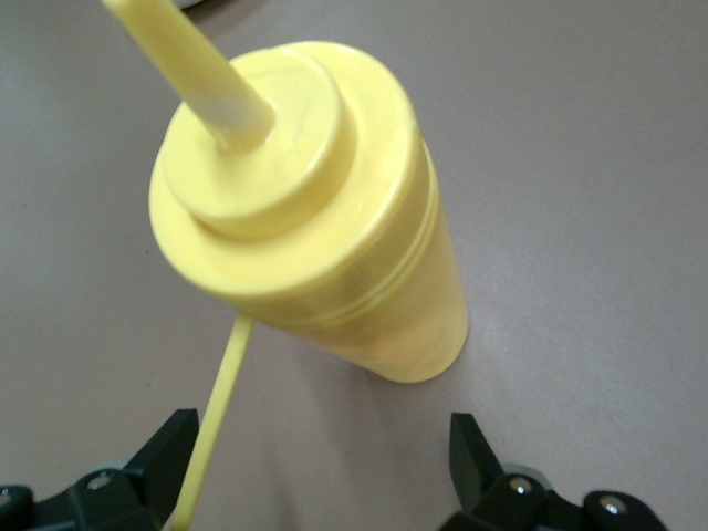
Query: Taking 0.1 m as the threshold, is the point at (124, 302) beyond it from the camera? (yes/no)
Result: Yes.
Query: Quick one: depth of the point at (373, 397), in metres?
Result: The point at (373, 397) sits about 0.229 m away.
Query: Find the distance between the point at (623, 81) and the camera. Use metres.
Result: Looks like 0.247 m.
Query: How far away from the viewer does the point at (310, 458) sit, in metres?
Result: It's roughly 0.228 m from the lens.
